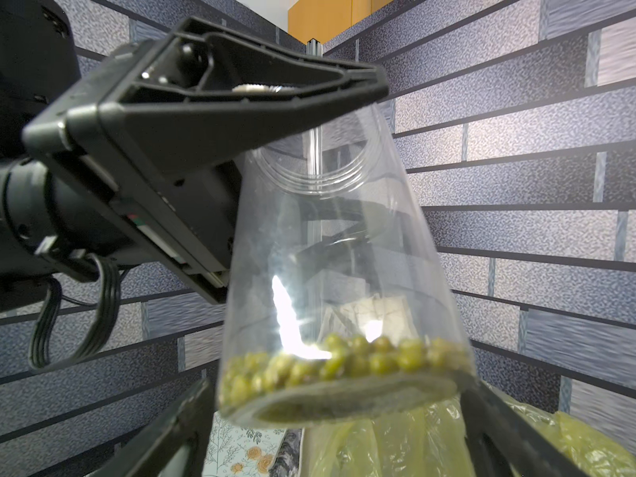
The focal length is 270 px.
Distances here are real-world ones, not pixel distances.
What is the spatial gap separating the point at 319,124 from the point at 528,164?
542mm

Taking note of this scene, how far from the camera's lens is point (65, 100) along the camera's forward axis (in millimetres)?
88

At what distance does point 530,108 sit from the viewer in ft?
1.498

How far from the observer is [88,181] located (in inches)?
3.64

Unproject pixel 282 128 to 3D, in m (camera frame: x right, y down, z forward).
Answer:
(-0.011, -0.033, 0.087)

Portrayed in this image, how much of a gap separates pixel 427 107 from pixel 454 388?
65.3 centimetres

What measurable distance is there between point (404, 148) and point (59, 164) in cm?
65.2

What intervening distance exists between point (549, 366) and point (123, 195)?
637 mm

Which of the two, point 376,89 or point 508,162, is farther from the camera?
point 508,162

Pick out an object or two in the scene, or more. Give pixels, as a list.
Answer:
- lidless clear jar (341, 247)

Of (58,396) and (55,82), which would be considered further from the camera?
(58,396)

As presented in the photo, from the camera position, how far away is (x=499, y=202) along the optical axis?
0.497 meters

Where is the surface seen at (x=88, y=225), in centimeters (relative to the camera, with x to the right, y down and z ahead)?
(-9.7, -0.5, 12.0)

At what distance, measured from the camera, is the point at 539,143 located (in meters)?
0.449

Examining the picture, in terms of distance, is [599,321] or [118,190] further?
[599,321]

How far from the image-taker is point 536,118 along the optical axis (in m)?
0.452

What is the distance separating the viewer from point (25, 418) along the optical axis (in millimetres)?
490

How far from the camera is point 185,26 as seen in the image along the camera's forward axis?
100 millimetres
